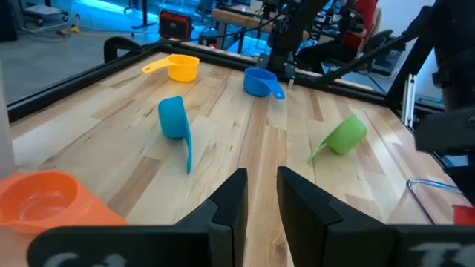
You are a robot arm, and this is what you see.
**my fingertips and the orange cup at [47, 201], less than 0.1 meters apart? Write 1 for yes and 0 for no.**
0

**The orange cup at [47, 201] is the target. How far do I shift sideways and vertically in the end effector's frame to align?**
left by 0.206 meters, then down by 0.089 meters

